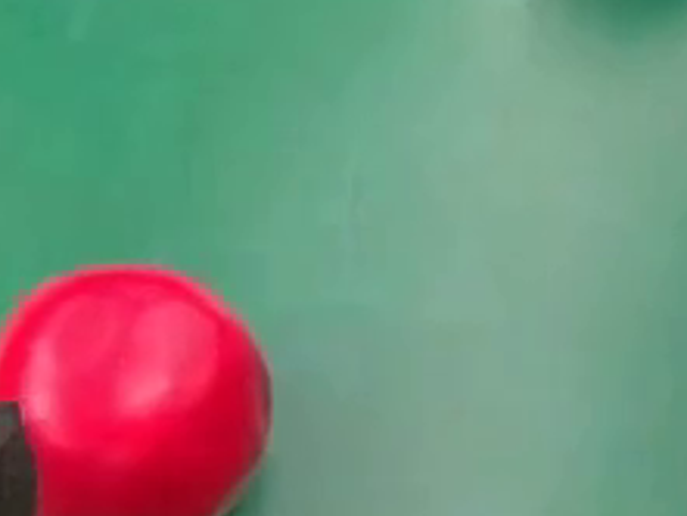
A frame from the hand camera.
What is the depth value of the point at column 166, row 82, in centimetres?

I'd estimate 32.3 centimetres.

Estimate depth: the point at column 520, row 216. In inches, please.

Maybe 12.0 inches.

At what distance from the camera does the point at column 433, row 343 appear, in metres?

0.281 metres or so.

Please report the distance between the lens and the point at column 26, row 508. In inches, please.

Depth: 4.0 inches.

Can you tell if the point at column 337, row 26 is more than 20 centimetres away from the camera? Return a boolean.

true

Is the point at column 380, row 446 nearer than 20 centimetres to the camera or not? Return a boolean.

false

